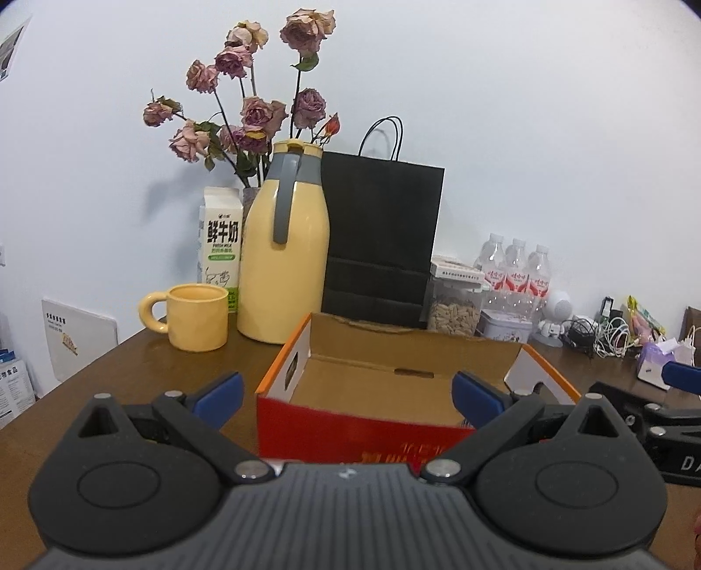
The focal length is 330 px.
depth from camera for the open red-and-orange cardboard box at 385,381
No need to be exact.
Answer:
It's about 43 centimetres away.
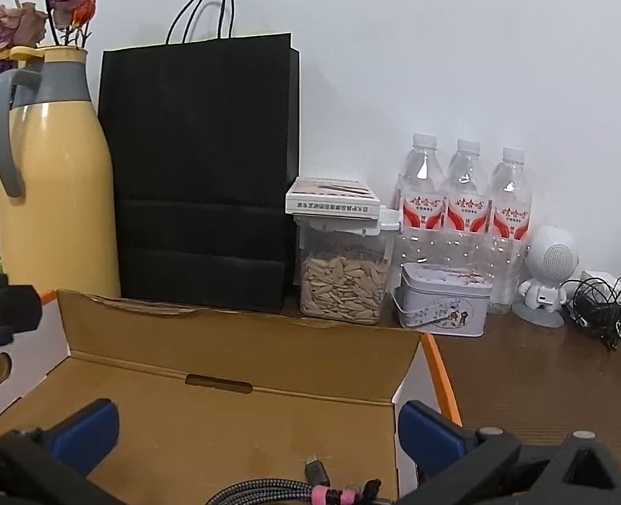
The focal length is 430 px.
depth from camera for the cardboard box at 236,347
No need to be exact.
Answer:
It's about 33 centimetres away.
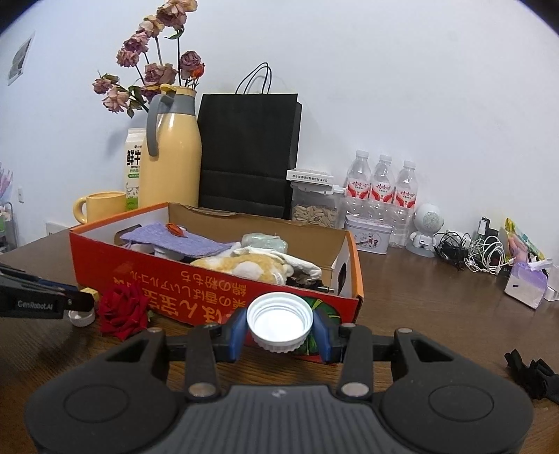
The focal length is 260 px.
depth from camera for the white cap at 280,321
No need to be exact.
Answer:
It's about 13 centimetres away.
